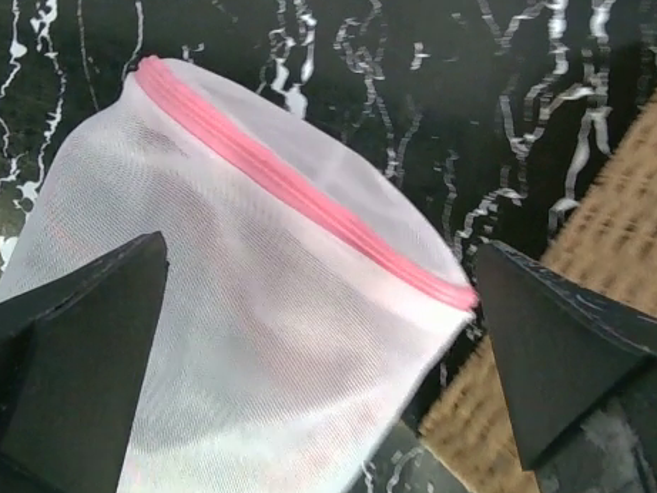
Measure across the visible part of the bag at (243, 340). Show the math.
Real size ≈ 14.0 cm
Endpoints: (40, 195), (381, 439)
Size in the image = √((381 - 40)² + (439 - 195)²) = 419 px
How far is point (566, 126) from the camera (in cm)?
36.2
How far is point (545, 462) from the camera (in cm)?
9.3
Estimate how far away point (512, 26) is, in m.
0.347
